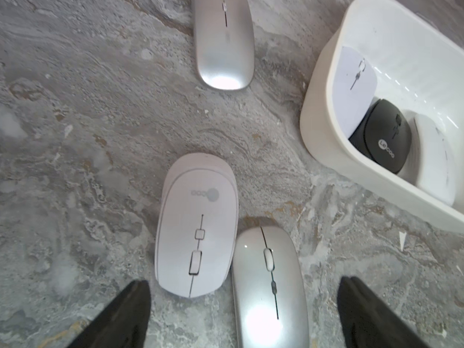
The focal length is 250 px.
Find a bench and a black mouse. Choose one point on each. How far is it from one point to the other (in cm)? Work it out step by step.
Bench: at (47, 70), depth: about 19.5 cm
Black mouse: at (382, 136), depth: about 24.2 cm
Difference across the image: about 28.9 cm
Depth difference = 24.2 - 19.5 = 4.7 cm
Total distance = sqrt(difference across the image^2 + depth difference^2) = sqrt(28.9^2 + 4.7^2) = 29.3 cm
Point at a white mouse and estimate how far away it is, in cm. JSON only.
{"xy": [197, 225], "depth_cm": 17.5}
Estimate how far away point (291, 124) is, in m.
0.25
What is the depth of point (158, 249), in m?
0.17
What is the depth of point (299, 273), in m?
0.20
